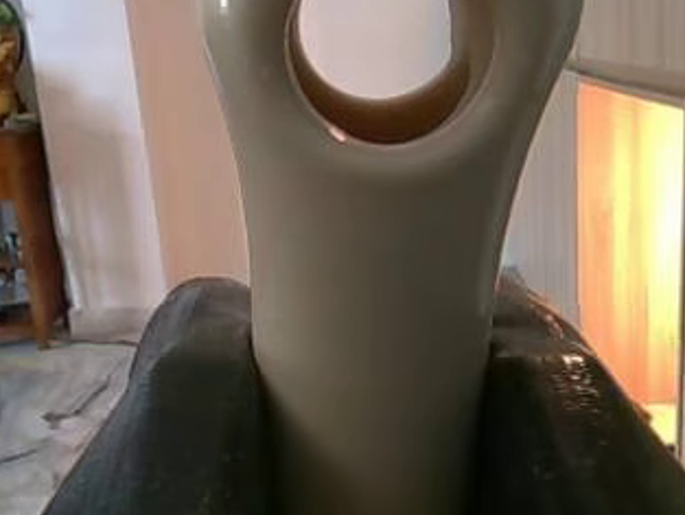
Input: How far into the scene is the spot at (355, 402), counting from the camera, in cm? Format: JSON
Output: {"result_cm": 7.2}
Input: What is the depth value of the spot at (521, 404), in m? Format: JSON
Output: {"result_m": 0.073}
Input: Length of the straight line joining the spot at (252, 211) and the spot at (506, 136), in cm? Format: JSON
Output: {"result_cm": 2.0}
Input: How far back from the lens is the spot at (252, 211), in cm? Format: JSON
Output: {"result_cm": 7.0}
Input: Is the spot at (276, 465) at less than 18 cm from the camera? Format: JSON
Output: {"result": true}
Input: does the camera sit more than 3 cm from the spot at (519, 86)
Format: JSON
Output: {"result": true}
